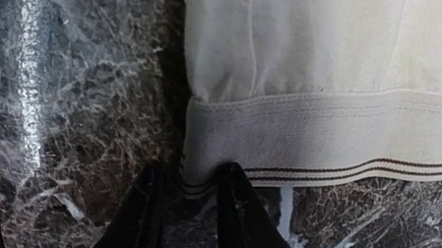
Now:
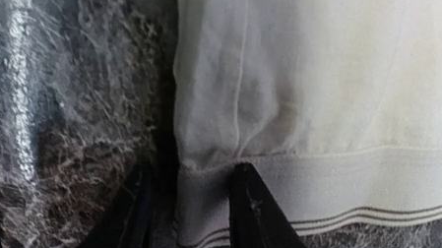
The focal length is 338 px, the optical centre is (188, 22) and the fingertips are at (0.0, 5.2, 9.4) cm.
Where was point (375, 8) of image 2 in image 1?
out of view
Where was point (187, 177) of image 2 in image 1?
[197, 110]
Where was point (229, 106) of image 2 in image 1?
[243, 29]
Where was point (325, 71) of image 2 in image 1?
[338, 3]
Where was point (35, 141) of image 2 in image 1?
[35, 62]
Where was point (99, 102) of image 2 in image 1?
[104, 20]
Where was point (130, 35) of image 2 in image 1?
out of view
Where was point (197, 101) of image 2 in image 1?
[208, 20]
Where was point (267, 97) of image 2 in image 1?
[281, 24]
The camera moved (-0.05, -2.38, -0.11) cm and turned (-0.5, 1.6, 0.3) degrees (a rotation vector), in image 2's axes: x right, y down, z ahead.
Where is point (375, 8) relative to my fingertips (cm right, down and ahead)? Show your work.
In image 1: out of view, so can't triangulate
Depth by eye: about 10.5 cm
Right of the camera: about 6.5 cm
Down from the camera: about -0.5 cm
Offset = (right, down, depth) - fingertips = (6.5, -0.5, 10.5) - (0.0, 5.2, 9.4) = (6.5, -5.7, 1.1) cm
Between the fingers? no
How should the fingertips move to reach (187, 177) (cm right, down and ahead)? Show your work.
In image 1: (197, 110)
Lens distortion: too large to triangulate
Depth by eye: about 9.3 cm
Right of the camera: about 0.0 cm
Down from the camera: about 4.6 cm
Offset = (right, down, depth) - fingertips = (0.0, 4.6, 9.3) - (0.0, 5.2, 9.4) = (0.0, -0.6, -0.1) cm
Between the fingers? yes
